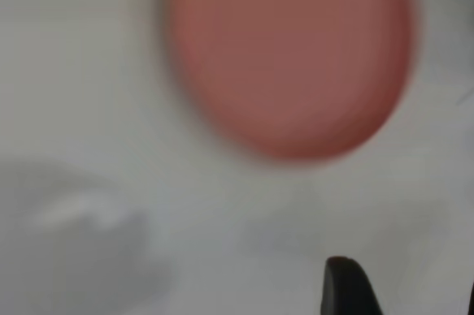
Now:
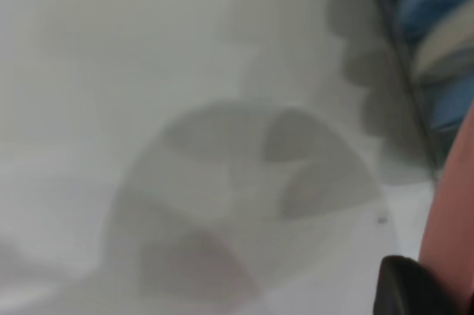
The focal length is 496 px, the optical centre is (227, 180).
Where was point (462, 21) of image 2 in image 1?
out of view
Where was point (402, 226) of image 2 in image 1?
[467, 125]
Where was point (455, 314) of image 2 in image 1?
on the gripper
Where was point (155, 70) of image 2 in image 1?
out of view
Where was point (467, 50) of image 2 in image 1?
out of view
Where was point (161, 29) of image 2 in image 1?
out of view
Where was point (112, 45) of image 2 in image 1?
out of view
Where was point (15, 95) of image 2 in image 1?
out of view
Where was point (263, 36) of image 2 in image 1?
out of view
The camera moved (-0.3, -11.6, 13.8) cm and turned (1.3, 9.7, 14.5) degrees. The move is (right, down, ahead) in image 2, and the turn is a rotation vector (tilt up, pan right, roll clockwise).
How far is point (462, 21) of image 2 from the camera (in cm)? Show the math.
Match in image 1: out of view, so can't triangulate
Estimated depth ≈ 27.9 cm
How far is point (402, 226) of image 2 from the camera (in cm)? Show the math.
Match in image 1: (467, 125)
Lens distortion: small
With the camera's turn undone = (467, 125) rotated by (-1.3, -9.7, -14.5) degrees = (352, 95)
Shift in y = 95 - 226 = -131 px
Pixels from centre = 95 - 180 = -85 px
Depth = (focal length × move down - pixels from centre × move ahead) / shift = (496 × (-11.6) - (-85) × 13.8) / (-131) = (-5753.6 - (-1173)) / (-131) = -4580.6 / (-131) = 35.0 cm
